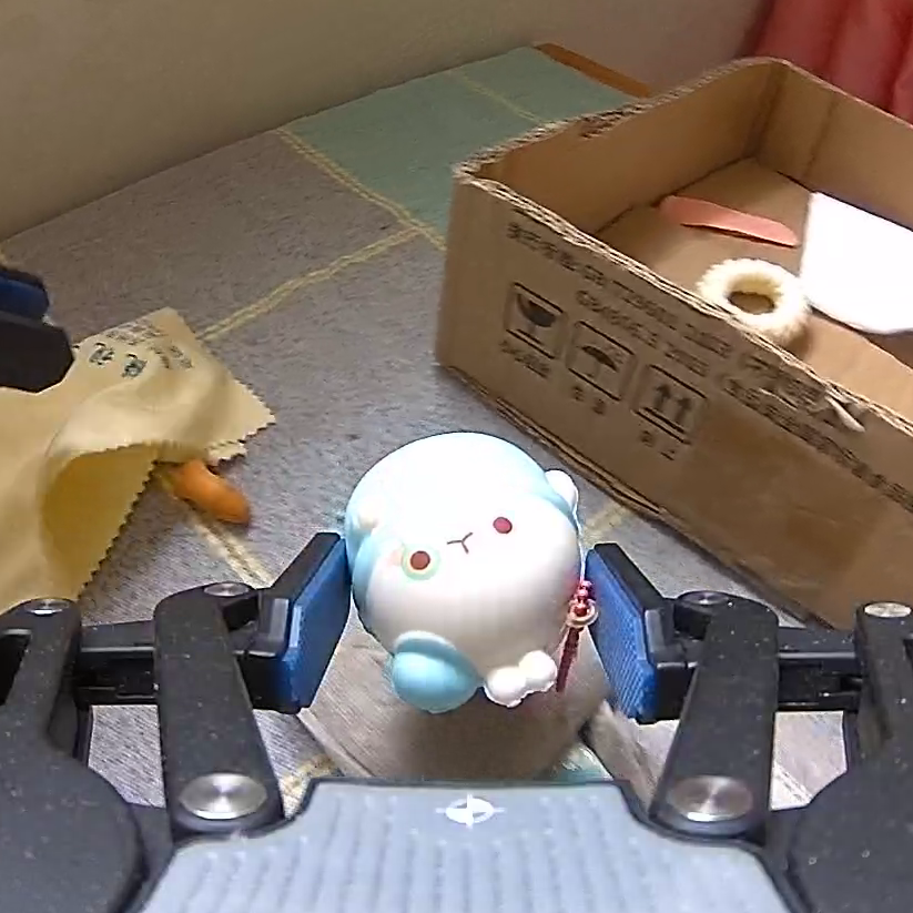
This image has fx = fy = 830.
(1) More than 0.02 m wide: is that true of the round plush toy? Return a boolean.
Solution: true
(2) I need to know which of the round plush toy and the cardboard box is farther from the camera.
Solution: the cardboard box
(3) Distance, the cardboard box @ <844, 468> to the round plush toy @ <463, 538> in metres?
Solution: about 0.119 m
